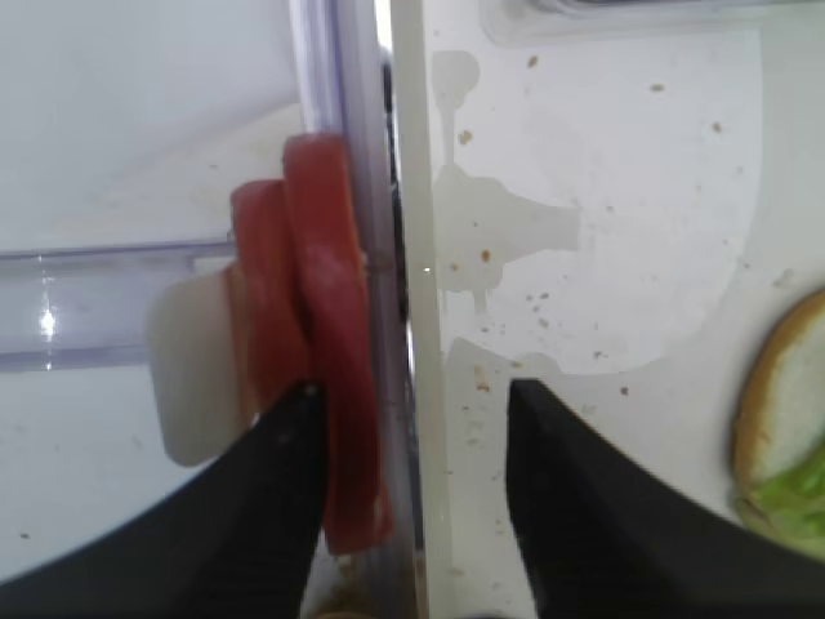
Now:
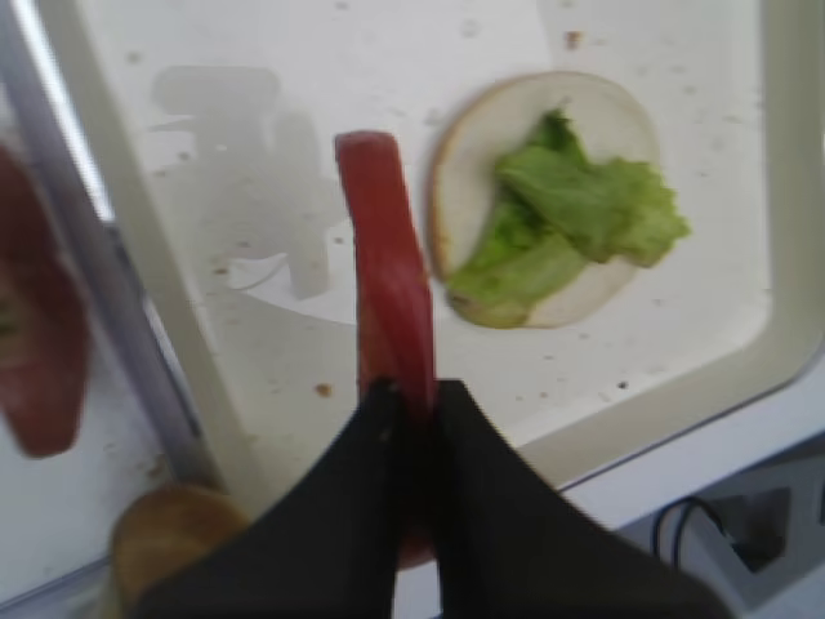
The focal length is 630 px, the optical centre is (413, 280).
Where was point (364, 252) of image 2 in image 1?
moved
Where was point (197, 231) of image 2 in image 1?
[479, 343]
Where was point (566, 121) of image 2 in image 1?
out of view
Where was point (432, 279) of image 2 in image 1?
[721, 466]
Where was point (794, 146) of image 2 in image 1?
out of view
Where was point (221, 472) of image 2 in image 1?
[412, 596]
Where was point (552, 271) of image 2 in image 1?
out of view
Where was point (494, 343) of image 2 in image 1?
hidden
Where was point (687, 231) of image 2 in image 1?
out of view
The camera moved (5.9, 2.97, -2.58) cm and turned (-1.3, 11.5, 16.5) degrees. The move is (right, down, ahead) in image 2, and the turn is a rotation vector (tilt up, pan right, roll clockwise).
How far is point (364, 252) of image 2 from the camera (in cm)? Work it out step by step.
In image 1: it moved, so can't triangulate
Estimated depth ≈ 10.9 cm
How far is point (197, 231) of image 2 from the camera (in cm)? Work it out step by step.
In image 1: (479, 343)
Lens distortion: small
With the camera's turn undone = (479, 343) rotated by (1.3, -11.5, -16.5) degrees = (367, 325)
Shift in x = 367 − 197 = 170 px
Pixels from centre = 367 − 413 = -46 px
Depth = (focal length × move right − pixels from centre × move ahead) / shift = (630 × 5.9 − (-46) × (-2.58)) / 170 = (3717 − 118.68) / 170 = 3598.32 / 170 = 21.2 cm
